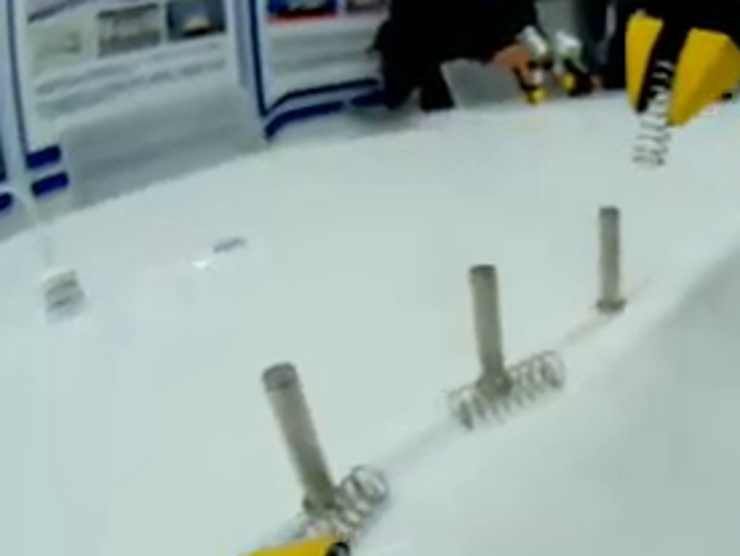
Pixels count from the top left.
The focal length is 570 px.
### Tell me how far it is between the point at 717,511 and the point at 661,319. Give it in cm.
14.5

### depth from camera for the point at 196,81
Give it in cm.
212.5

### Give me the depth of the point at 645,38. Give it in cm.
22.8

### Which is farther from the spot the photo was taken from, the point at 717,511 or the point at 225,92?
point at 225,92

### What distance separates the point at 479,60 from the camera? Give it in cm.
146.0

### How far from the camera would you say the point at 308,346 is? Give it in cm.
32.0

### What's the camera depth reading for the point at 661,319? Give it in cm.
27.5

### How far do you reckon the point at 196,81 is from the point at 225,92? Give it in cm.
107.2

